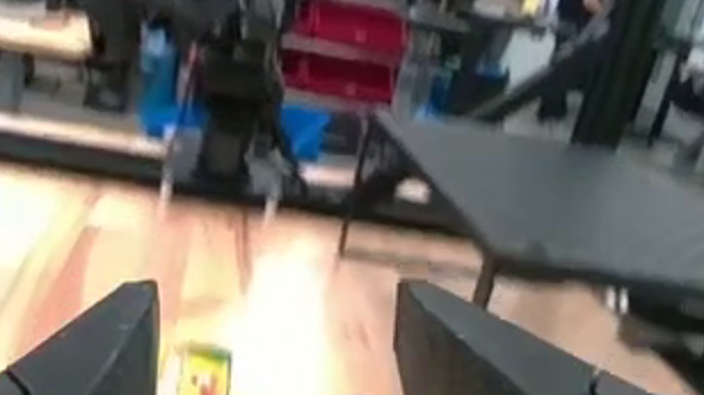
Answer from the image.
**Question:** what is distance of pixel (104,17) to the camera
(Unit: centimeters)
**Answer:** 54 centimeters, roughly.

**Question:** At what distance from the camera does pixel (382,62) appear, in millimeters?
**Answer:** It's roughly 4759 millimeters from the lens.

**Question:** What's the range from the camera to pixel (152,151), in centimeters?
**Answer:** It's about 82 centimeters away.

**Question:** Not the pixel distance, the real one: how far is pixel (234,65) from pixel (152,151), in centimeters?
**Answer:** Looks like 19 centimeters.

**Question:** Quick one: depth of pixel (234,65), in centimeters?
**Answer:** 69 centimeters or so.

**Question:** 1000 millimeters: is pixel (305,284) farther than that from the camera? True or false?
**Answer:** False

